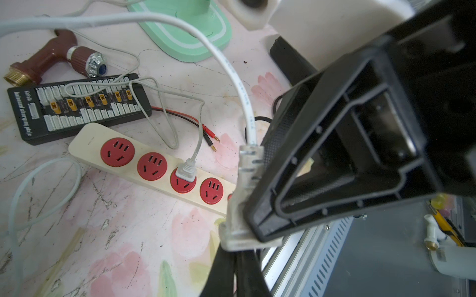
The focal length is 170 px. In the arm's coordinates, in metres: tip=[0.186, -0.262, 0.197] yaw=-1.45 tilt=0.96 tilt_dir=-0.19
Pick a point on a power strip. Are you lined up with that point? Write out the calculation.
Power strip: at (91, 146)
Spot straight below the gripper: (234, 238)
Offset right in the picture ≈ -0.130 m
Offset up in the picture ≈ 0.090 m
Picture right, in the arm's axes = (cos(yaw), sin(yaw)) = (cos(-1.45), sin(-1.45)) = (0.121, -0.993)
Picture up, in the arm's axes = (-sin(yaw), cos(yaw)) = (0.993, 0.121)
Move = offset right × picture right + offset up × picture up = -0.130 × (0.121, -0.993) + 0.090 × (0.993, 0.121) = (0.074, 0.140) m
Goal = tip + move = (0.186, -0.262) + (0.074, 0.140) = (0.260, -0.122) m
Length of the move = √(0.074² + 0.140²) = 0.158 m
Lined up (within 0.02 m)? 0.158 ≥ 0.02, so no
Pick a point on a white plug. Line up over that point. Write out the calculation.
White plug: at (186, 172)
Spot straight below the gripper: (234, 238)
Offset right in the picture ≈ -0.015 m
Offset up in the picture ≈ 0.068 m
Picture right, in the arm's axes = (cos(yaw), sin(yaw)) = (cos(-1.45), sin(-1.45)) = (0.121, -0.993)
Picture up, in the arm's axes = (-sin(yaw), cos(yaw)) = (0.993, 0.121)
Move = offset right × picture right + offset up × picture up = -0.015 × (0.121, -0.993) + 0.068 × (0.993, 0.121) = (0.066, 0.023) m
Goal = tip + move = (0.186, -0.262) + (0.066, 0.023) = (0.252, -0.239) m
Length of the move = √(0.066² + 0.023²) = 0.070 m
Already lined up (within 0.02 m)? 0.070 ≥ 0.02, so no
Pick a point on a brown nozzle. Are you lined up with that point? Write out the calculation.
Brown nozzle: at (60, 50)
Spot straight below the gripper: (234, 238)
Offset right in the picture ≈ -0.201 m
Offset up in the picture ≈ 0.214 m
Picture right, in the arm's axes = (cos(yaw), sin(yaw)) = (cos(-1.45), sin(-1.45)) = (0.121, -0.993)
Picture up, in the arm's axes = (-sin(yaw), cos(yaw)) = (0.993, 0.121)
Move = offset right × picture right + offset up × picture up = -0.201 × (0.121, -0.993) + 0.214 × (0.993, 0.121) = (0.188, 0.225) m
Goal = tip + move = (0.186, -0.262) + (0.188, 0.225) = (0.374, -0.037) m
Length of the move = √(0.188² + 0.225²) = 0.293 m
Lined up (within 0.02 m)? 0.293 ≥ 0.02, so no
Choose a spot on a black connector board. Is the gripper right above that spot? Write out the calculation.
Black connector board: at (52, 115)
Spot straight below the gripper: (234, 238)
Offset right in the picture ≈ -0.182 m
Offset up in the picture ≈ 0.124 m
Picture right, in the arm's axes = (cos(yaw), sin(yaw)) = (cos(-1.45), sin(-1.45)) = (0.121, -0.993)
Picture up, in the arm's axes = (-sin(yaw), cos(yaw)) = (0.993, 0.121)
Move = offset right × picture right + offset up × picture up = -0.182 × (0.121, -0.993) + 0.124 × (0.993, 0.121) = (0.101, 0.196) m
Goal = tip + move = (0.186, -0.262) + (0.101, 0.196) = (0.287, -0.066) m
Length of the move = √(0.101² + 0.196²) = 0.220 m
Lined up (within 0.02 m)? 0.220 ≥ 0.02, so no
